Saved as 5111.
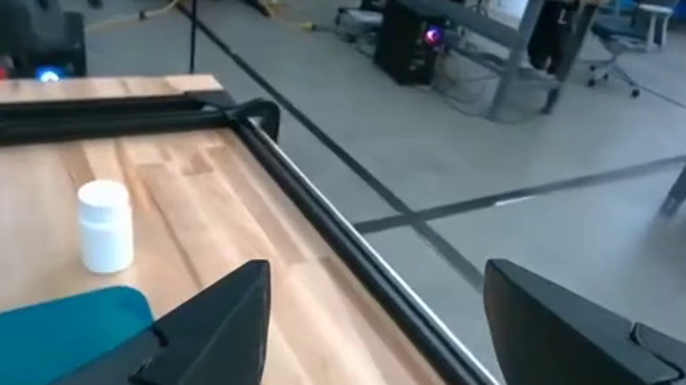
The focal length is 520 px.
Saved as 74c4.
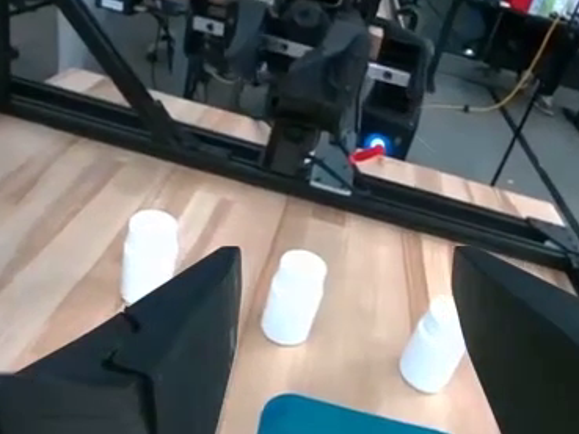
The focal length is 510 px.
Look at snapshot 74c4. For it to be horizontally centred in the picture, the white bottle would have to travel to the left.
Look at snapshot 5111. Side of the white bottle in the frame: left.
